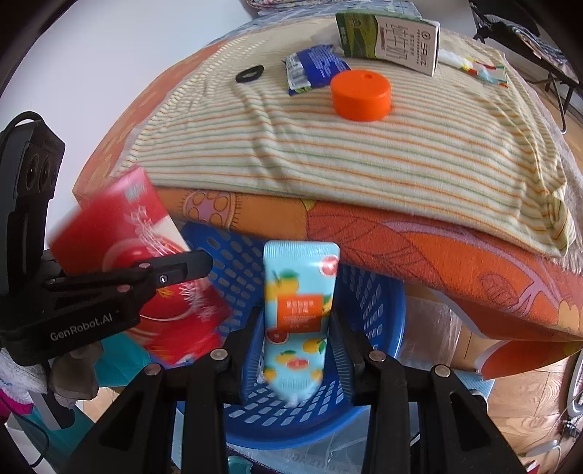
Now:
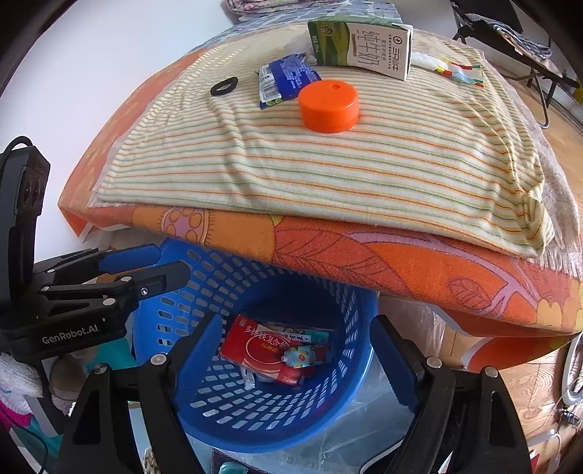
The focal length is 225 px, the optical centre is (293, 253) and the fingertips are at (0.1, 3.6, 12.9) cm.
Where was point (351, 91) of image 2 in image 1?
[383, 81]
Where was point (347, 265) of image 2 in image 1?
[383, 254]
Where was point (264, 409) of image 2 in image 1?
[277, 404]
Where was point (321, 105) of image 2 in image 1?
[353, 93]
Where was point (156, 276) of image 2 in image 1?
[177, 263]
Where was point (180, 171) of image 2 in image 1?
[205, 155]
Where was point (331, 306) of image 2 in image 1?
[350, 301]
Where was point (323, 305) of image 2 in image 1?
[341, 299]
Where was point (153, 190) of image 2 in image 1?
[175, 174]
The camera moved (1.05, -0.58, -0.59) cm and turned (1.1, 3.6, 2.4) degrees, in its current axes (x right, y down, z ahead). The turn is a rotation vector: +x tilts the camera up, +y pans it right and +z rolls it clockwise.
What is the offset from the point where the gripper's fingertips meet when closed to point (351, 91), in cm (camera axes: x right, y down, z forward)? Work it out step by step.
In image 1: (383, 81)
Lens distortion: too large to triangulate
Estimated depth ≈ 13.1 cm
Right of the camera ≈ 4.3 cm
Down from the camera ≈ -12.1 cm
Offset = (right, down, depth) - fingertips = (4.3, -12.1, 13.1) - (0.1, 3.6, 12.9) = (4.2, -15.7, 0.2) cm
Between the fingers? no
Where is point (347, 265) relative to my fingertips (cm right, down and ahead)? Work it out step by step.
In image 1: (383, 254)
Lens distortion: too large to triangulate
Estimated depth ≈ 12.2 cm
Right of the camera = (x - centre x) · depth / focal length = (347 - 293) · 12.2 / 225 = 2.9 cm
Down from the camera = (y - centre y) · depth / focal length = (265 - 253) · 12.2 / 225 = 0.7 cm
Offset = (right, down, depth) - fingertips = (2.9, 0.7, 12.2) - (0.1, 3.6, 12.9) = (2.8, -2.9, -0.7) cm
Between the fingers? no
